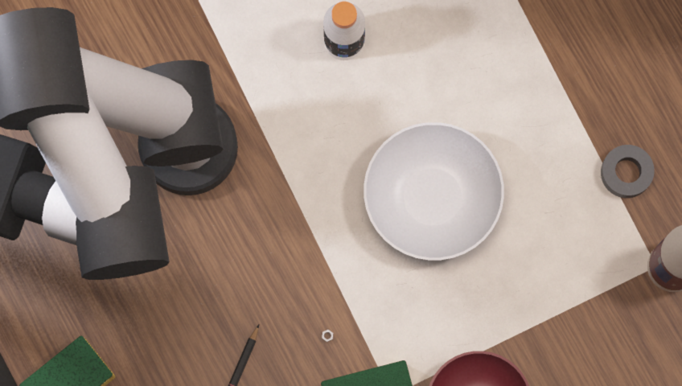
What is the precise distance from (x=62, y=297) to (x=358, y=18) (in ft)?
1.615

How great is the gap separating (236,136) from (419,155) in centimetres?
22.6

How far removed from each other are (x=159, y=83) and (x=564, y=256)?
570 millimetres

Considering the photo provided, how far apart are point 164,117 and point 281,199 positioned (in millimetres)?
305

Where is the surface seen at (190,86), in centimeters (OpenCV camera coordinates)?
(-16.9, -11.9, 220.6)

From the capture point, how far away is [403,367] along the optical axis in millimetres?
2343

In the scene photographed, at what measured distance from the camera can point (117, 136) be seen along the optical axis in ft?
7.962

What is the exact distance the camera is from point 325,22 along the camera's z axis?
2359 mm

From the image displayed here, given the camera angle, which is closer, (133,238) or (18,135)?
(133,238)

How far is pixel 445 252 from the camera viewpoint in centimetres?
236.8

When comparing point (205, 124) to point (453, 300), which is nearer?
point (205, 124)

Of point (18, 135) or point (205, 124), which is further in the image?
point (18, 135)

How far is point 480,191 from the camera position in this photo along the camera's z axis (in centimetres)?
239.9

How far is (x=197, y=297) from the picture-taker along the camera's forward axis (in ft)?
7.838

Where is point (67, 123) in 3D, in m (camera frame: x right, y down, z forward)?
(-0.271, -0.069, 1.951)

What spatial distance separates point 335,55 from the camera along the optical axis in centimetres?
243.1

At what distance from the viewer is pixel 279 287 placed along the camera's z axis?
7.845ft
